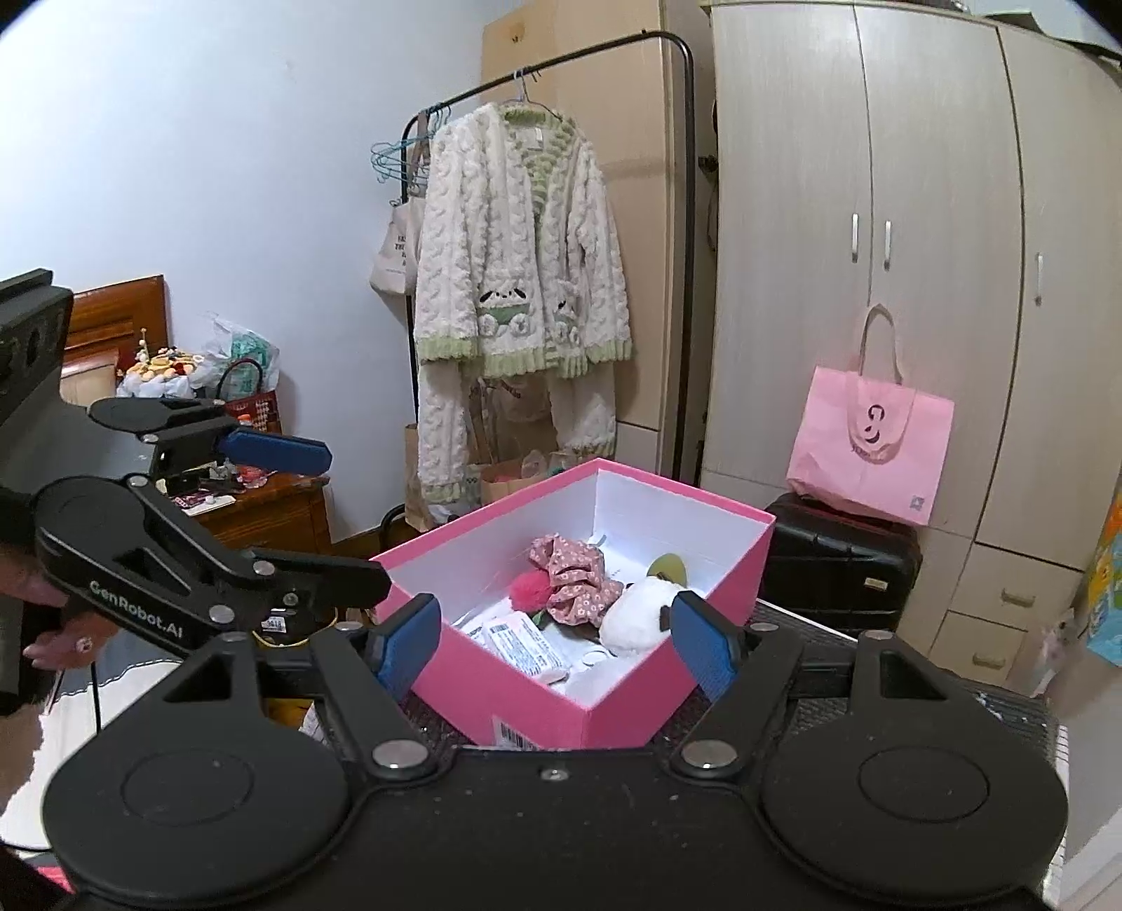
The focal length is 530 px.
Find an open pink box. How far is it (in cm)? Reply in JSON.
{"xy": [735, 568], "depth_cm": 37.0}
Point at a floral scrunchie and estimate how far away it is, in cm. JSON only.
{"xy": [571, 575], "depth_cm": 43.2}
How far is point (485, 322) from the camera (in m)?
1.07
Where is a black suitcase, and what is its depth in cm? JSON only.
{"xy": [841, 561], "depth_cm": 87.9}
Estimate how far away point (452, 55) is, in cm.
133.5
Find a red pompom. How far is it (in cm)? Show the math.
Position in the image: (527, 589)
Edge pixels: (509, 598), (551, 586)
Apparent size = √((551 - 509)² + (598 - 586)²) = 44 px
Real size ≈ 3.8 cm
Depth = focal length × real size / apparent size = 530 × 3.8 / 44 = 45.8 cm
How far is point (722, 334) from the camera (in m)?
1.11
